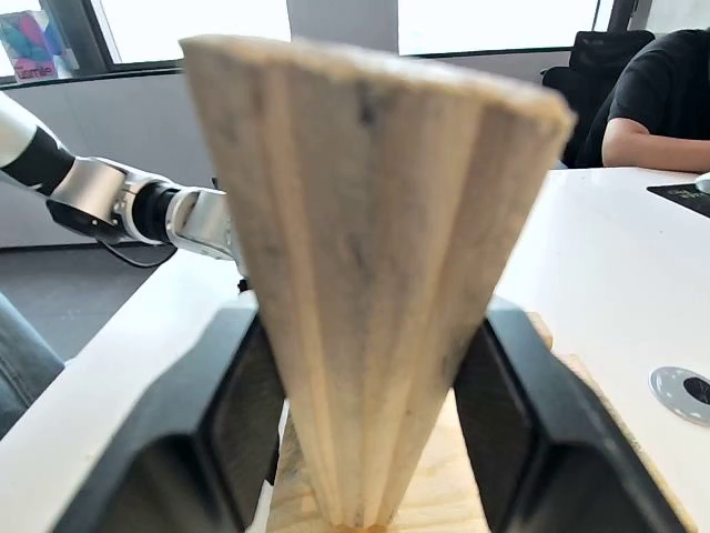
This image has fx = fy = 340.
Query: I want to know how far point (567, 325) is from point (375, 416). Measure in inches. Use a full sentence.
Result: Measured in 3D, the distance from point (567, 325) to point (375, 416) is 13.2 inches.
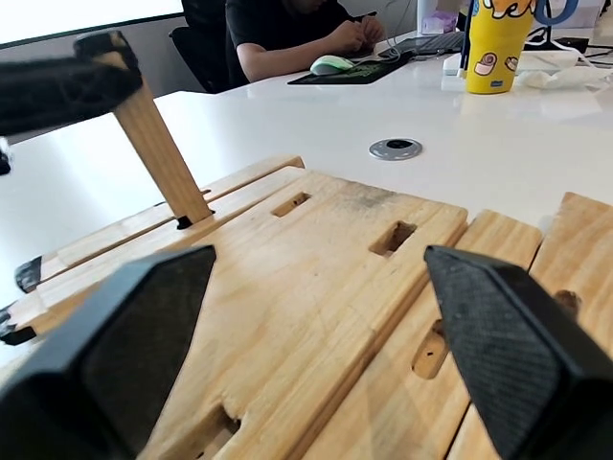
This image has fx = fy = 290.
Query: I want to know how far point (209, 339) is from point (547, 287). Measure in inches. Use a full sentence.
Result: Measured in 3D, the distance from point (209, 339) to point (547, 287) is 6.1 inches.
